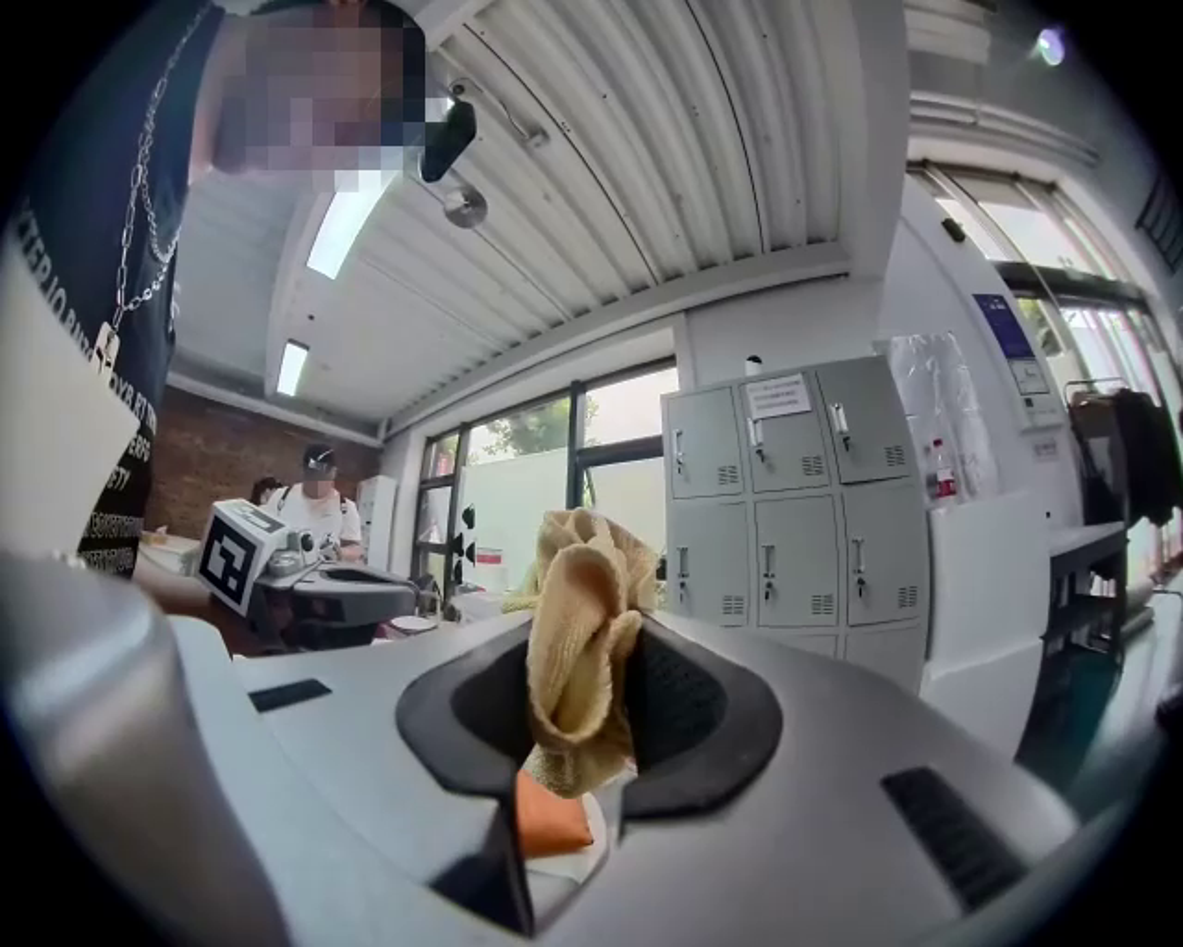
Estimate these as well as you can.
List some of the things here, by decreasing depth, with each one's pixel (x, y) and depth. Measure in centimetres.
- gray metal locker: [701, 428]; 104.2 cm
- gray metal locker: [708, 555]; 92.2 cm
- gray metal locker: [784, 452]; 86.0 cm
- gray metal locker: [797, 561]; 76.2 cm

